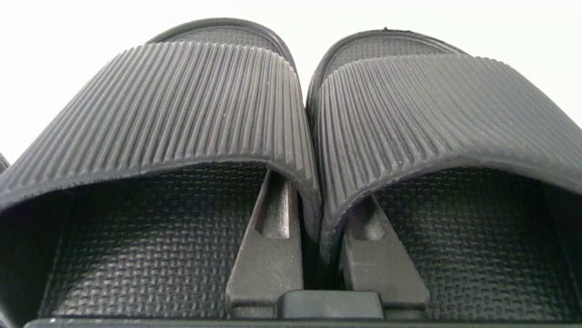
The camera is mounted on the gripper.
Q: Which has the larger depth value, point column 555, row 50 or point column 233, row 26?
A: Point column 555, row 50.
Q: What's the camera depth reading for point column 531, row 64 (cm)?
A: 32.4 centimeters.
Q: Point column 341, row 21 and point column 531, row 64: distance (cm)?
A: 21.6 centimeters.
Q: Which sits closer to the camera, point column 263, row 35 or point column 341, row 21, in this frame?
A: Point column 263, row 35.
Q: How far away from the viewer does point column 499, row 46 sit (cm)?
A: 33.6 centimeters.
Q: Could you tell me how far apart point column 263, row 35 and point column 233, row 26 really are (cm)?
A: 1.7 centimeters.
